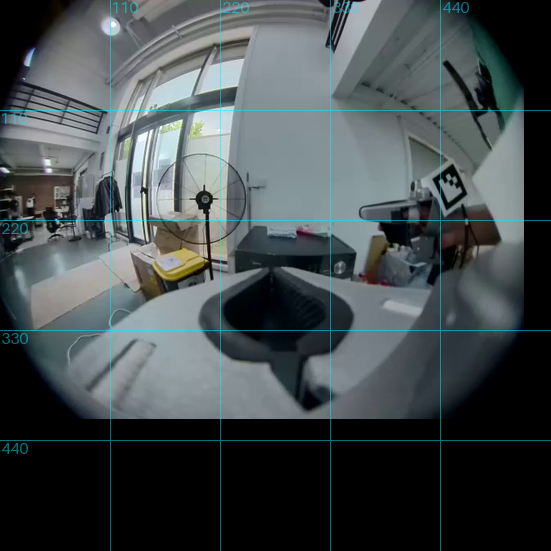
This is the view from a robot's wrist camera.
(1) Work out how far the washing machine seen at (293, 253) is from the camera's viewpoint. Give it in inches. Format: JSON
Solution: {"answer_in": 20.4}
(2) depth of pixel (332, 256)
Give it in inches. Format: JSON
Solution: {"answer_in": 19.1}
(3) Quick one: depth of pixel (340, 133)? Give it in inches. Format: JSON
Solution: {"answer_in": 42.9}
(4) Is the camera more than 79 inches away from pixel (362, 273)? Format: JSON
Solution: {"answer": false}
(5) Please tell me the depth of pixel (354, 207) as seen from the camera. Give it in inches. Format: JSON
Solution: {"answer_in": 45.3}
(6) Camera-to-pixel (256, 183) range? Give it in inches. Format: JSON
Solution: {"answer_in": 48.2}
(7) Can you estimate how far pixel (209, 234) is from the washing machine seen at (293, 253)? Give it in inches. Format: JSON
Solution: {"answer_in": 35.3}
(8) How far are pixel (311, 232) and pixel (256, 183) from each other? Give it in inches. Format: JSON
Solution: {"answer_in": 28.8}
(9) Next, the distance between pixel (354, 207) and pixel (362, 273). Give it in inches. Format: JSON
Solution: {"answer_in": 33.3}
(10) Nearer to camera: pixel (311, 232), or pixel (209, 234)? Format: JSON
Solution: {"answer": "pixel (311, 232)"}
